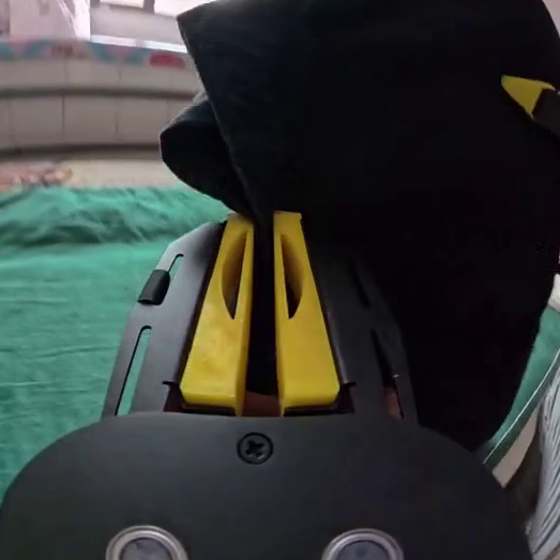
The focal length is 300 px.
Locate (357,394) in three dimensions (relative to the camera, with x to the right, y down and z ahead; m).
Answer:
(0.018, 0.028, 0.069)

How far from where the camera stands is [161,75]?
1171mm

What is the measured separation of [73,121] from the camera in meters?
1.111

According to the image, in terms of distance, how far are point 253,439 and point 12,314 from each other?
21.68 inches

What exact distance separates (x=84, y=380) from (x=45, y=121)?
140.2 cm

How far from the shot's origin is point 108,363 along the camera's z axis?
0.398m

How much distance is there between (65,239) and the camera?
55.8cm

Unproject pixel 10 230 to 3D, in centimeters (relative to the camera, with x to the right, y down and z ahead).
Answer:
(-60.4, -7.8, 50.4)

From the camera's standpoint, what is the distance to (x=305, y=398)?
0.069 meters

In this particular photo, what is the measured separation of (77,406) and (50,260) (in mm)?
328

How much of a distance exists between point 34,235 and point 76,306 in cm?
24.9

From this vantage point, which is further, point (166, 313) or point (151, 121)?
point (151, 121)

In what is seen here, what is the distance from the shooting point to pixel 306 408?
0.229 feet

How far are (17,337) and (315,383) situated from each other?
514mm

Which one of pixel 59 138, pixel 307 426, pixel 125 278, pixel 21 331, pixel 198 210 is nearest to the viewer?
pixel 307 426

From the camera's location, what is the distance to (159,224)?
68.3cm

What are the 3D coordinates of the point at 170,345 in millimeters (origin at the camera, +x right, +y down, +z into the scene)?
(-28, 17, 74)

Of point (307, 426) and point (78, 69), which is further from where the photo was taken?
point (78, 69)

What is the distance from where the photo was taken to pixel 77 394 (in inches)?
13.65

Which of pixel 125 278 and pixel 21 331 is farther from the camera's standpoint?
pixel 125 278

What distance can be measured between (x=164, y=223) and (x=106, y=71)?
1.042 m

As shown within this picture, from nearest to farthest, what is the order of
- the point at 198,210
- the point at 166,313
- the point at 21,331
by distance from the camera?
the point at 166,313
the point at 21,331
the point at 198,210

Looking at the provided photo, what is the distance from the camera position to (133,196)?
722mm
